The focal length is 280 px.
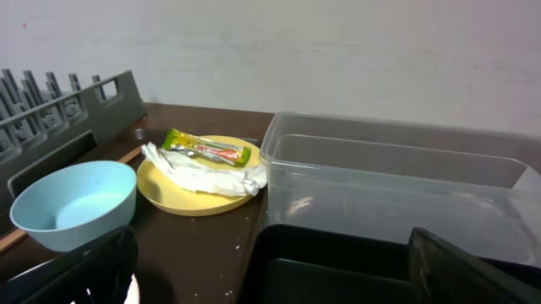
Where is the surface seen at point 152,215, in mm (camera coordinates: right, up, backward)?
(-143, -80, -337)

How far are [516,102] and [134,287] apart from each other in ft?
2.296

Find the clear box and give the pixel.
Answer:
(398, 181)

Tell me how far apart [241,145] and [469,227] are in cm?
32.0

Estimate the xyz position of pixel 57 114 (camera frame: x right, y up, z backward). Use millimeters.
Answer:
(-315, 54, -407)

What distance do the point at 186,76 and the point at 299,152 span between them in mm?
370

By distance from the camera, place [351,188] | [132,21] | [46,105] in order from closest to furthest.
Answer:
[351,188]
[46,105]
[132,21]

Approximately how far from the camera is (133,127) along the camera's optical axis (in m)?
0.554

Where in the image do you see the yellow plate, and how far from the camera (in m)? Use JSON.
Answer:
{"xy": [169, 194], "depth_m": 0.370}

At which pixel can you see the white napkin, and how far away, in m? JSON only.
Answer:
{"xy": [206, 173], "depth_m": 0.357}

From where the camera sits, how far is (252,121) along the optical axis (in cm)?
59.2

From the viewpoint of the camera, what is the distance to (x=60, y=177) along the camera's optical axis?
332 millimetres

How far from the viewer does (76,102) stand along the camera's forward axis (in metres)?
0.438

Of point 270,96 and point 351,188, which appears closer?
point 351,188

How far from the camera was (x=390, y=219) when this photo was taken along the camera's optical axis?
28.0 centimetres

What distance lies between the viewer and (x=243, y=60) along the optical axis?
22.92 inches

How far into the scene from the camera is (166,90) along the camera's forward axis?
0.647m

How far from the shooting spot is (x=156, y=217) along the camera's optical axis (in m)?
0.335

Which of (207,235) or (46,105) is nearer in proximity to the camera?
(207,235)

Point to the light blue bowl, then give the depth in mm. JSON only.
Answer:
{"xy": [76, 203], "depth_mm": 344}

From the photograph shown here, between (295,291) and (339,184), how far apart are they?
11.0 cm
